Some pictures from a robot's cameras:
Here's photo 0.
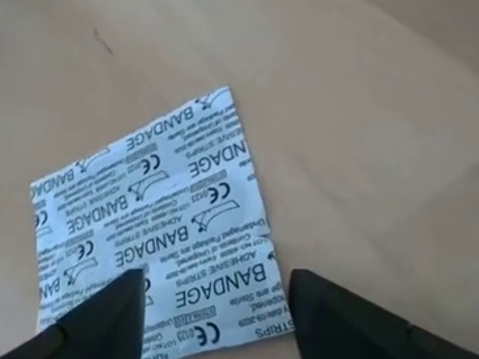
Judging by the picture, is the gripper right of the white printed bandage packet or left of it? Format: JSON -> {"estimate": "right"}
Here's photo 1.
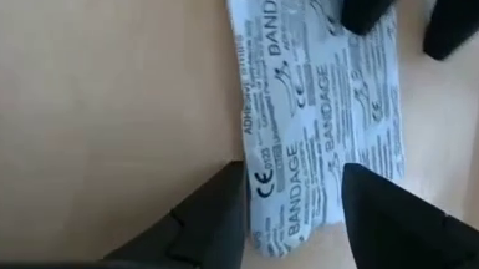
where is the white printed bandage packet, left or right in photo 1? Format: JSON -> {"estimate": "right"}
